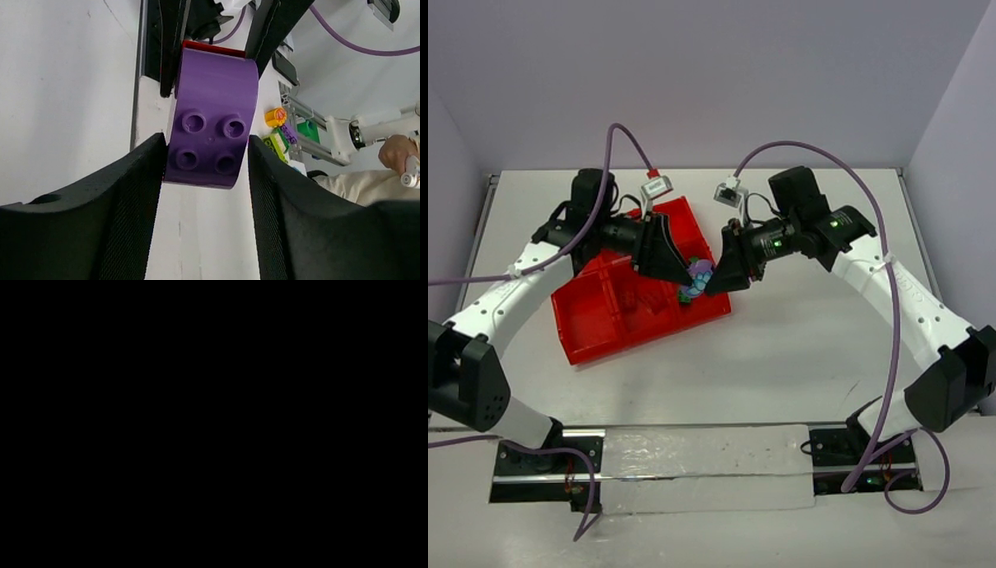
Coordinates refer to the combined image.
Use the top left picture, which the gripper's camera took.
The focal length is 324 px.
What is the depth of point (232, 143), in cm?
12.8
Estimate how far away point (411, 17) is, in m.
1.218
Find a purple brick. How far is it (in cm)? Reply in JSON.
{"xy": [211, 95], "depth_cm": 12.3}
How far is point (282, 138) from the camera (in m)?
0.854
